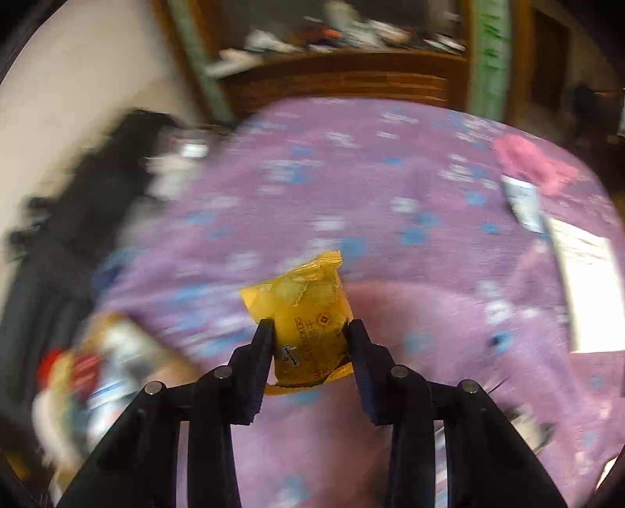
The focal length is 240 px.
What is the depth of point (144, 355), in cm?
18.5
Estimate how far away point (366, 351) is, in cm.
9.4
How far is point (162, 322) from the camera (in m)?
0.228
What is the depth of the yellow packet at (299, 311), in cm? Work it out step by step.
Actual span ≈ 6.5 cm
Endpoints: (289, 270), (318, 384)
Span in pixels = √((318 − 289)² + (384 − 270)²) = 118 px
Depth = focal length × actual span / span in pixels = 240 × 6.5 / 118 = 13.2 cm
